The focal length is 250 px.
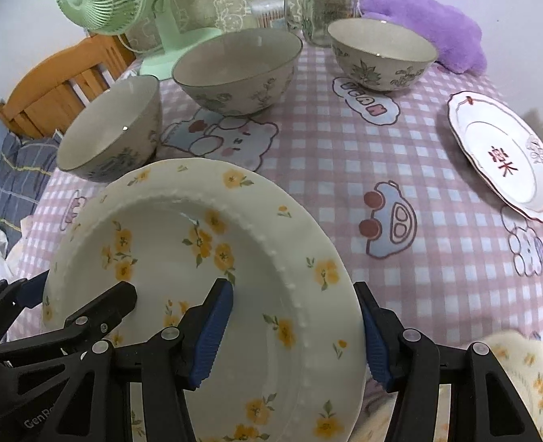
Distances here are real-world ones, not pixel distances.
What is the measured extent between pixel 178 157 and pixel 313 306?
0.21m

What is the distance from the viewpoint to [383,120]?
8.87 inches

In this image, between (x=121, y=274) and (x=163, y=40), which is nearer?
(x=121, y=274)

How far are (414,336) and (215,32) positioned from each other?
19.13 inches

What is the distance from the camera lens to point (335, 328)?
87 mm

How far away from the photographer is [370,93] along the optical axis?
0.812 ft

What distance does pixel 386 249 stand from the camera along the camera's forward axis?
169mm

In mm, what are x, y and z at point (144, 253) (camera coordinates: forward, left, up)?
(138, 78, -20)

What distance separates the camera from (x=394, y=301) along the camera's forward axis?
15.2 cm

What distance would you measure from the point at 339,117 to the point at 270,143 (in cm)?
7.7

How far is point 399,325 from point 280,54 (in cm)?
25.4

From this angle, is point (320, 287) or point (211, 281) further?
point (211, 281)

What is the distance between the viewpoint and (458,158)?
0.640ft

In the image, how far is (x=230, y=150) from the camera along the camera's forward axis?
22.9cm

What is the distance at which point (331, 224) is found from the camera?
184 millimetres

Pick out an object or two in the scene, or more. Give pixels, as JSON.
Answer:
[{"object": "scalloped plate", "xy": [506, 155]}]

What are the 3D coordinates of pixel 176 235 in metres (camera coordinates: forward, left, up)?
(0.134, 0.054, -0.008)

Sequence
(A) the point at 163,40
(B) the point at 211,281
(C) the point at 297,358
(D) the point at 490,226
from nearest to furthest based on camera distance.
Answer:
(C) the point at 297,358 < (B) the point at 211,281 < (D) the point at 490,226 < (A) the point at 163,40
